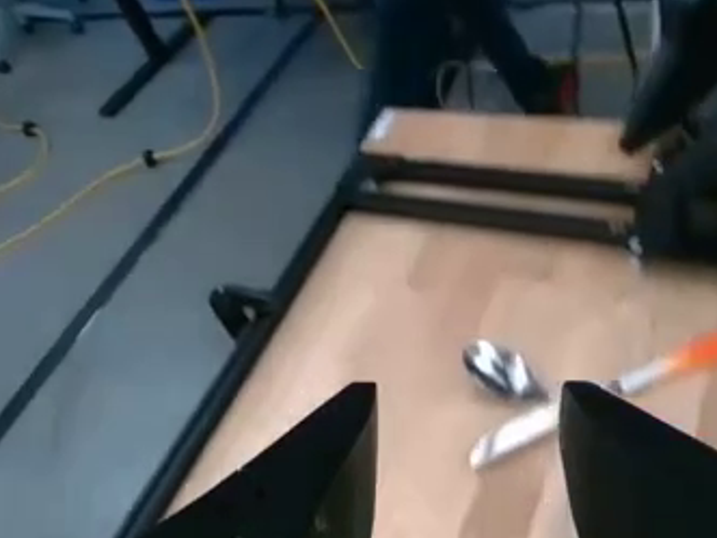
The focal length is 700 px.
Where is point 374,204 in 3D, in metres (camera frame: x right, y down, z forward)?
(0.019, -0.070, 0.769)

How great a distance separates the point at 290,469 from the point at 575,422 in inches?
1.58

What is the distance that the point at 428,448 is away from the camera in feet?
1.843

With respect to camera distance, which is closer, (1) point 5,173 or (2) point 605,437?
(2) point 605,437

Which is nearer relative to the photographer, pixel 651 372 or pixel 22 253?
pixel 651 372

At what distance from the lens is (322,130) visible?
8.529 feet

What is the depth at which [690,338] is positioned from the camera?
22.18 inches

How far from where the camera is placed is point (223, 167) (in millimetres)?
2602

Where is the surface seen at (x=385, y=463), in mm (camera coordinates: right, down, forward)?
(22, 158, 563)

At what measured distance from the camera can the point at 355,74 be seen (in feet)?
9.205

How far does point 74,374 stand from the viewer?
207.5cm

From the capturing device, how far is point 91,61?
3547 millimetres

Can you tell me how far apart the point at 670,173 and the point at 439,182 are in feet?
0.846

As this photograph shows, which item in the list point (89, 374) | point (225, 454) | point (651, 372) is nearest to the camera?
point (651, 372)

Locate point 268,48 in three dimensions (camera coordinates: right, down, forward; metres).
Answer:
(-0.397, -0.982, 3.166)

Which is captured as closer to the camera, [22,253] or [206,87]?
[22,253]

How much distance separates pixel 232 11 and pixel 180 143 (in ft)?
3.543

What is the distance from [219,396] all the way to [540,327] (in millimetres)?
299

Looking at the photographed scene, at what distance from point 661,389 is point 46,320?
2.135 meters

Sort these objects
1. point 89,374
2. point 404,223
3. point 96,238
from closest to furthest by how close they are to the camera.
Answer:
point 404,223, point 89,374, point 96,238

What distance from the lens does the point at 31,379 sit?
6.883 feet

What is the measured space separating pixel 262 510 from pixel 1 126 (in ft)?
12.186

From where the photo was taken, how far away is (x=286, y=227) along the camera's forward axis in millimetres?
2272
